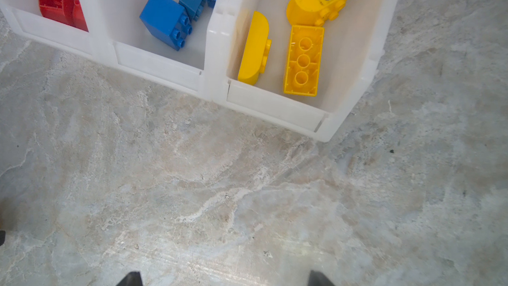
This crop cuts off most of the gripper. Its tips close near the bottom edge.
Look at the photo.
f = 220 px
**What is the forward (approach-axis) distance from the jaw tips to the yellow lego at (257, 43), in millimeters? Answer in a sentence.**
Along where the gripper points, the separation between its tips and the yellow lego at (257, 43) is 175mm.

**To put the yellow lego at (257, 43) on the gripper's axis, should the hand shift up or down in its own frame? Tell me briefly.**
The gripper should go up.

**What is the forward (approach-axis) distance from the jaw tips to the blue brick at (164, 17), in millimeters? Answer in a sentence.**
Along where the gripper points, the separation between its tips and the blue brick at (164, 17) is 200mm.

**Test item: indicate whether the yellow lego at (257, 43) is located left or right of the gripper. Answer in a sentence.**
In the photo, the yellow lego at (257, 43) is found to the right of the gripper.

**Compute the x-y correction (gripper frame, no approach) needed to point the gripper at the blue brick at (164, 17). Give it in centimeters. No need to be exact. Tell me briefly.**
Shift 6cm to the left and 11cm up.

